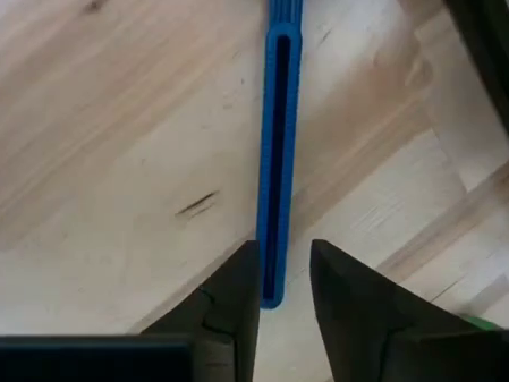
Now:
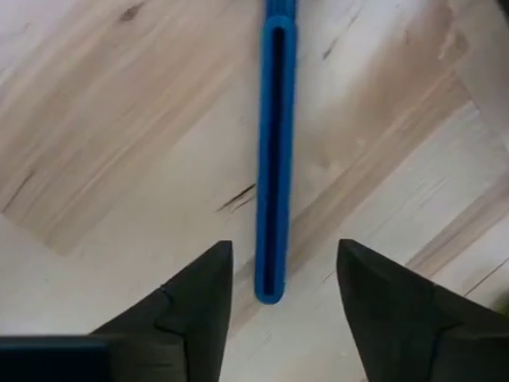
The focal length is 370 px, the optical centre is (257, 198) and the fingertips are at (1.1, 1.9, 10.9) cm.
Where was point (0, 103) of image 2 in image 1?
out of view
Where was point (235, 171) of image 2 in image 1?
[196, 177]
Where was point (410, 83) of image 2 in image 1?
[376, 105]
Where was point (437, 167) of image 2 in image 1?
[396, 188]
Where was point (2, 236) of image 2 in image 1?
out of view
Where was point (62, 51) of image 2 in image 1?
[17, 38]
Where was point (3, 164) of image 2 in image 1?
out of view
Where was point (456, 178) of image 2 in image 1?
[414, 201]
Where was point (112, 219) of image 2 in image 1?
[62, 217]
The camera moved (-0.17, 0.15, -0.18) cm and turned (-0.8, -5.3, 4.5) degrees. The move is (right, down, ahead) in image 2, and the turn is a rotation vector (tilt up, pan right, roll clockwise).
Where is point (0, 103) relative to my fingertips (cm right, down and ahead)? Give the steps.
In image 1: out of view, so can't triangulate
Estimated depth ≈ 10.2 cm
Right of the camera = (x - centre x) * depth / focal length = (0 - 257) * 10.2 / 370 = -7.1 cm
Down from the camera = (y - centre y) * depth / focal length = (103 - 198) * 10.2 / 370 = -2.6 cm
From the fingertips = (right, down, depth) - fingertips = (-7.1, -2.6, 10.2) - (1.1, 1.9, 10.9) = (-8.2, -4.5, -0.7) cm
If I closed now, would that point be between the fingertips? no
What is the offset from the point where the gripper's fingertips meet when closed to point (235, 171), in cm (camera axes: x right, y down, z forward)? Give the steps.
In image 1: (196, 177)
Lens distortion: small
With the camera's turn undone = (196, 177) rotated by (0.8, 5.3, -4.5) degrees = (229, 176)
Disparity in x = 229 - 235 = -6 px, too small to triangulate
Estimated depth ≈ 11.6 cm
Right of the camera = (x - centre x) * depth / focal length = (235 - 257) * 11.6 / 370 = -0.7 cm
Down from the camera = (y - centre y) * depth / focal length = (171 - 198) * 11.6 / 370 = -0.8 cm
From the fingertips = (right, down, depth) - fingertips = (-0.7, -0.8, 11.6) - (1.1, 1.9, 10.9) = (-1.8, -2.7, 0.7) cm
If I closed now, would that point be between the fingertips? no
